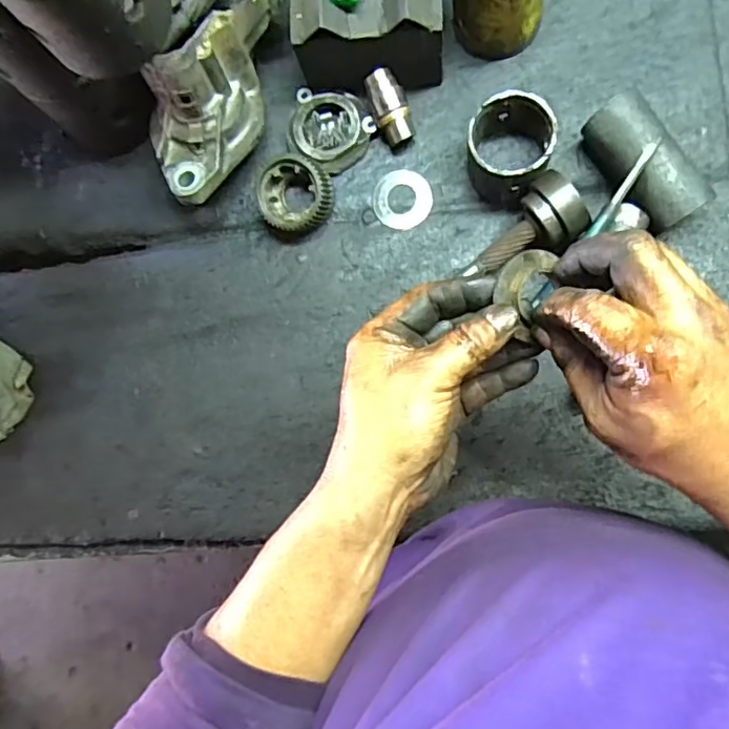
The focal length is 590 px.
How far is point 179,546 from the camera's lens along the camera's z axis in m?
0.561

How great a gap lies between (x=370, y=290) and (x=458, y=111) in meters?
0.178

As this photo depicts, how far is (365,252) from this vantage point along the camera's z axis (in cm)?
53.1

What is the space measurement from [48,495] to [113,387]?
12.0cm

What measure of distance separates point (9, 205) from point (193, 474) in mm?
322

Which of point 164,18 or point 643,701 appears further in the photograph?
point 164,18

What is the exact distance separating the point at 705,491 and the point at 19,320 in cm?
59.5

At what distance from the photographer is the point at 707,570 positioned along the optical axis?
0.276 meters

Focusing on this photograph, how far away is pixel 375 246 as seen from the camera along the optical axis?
0.530 m

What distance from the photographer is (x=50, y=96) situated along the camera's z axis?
0.487 meters

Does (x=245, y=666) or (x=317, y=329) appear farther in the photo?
(x=317, y=329)

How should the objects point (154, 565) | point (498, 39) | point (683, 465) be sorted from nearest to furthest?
point (683, 465) → point (498, 39) → point (154, 565)

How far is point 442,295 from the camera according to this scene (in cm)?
33.1

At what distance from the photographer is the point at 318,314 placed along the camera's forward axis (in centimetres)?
52.9

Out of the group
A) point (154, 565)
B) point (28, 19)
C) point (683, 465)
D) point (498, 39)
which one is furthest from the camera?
point (154, 565)

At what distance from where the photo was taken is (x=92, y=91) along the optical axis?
1.676ft

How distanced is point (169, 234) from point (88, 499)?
0.849 ft

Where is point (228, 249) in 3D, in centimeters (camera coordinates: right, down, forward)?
(-12.6, -10.4, 55.2)

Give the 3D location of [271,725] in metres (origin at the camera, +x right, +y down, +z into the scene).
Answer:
(-0.048, 0.186, 0.294)

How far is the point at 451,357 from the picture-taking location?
0.991ft

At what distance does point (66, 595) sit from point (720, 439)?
1.532 metres

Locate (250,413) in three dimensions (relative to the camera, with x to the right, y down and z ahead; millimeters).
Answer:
(-104, 47, 538)

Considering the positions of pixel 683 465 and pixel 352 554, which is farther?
pixel 352 554
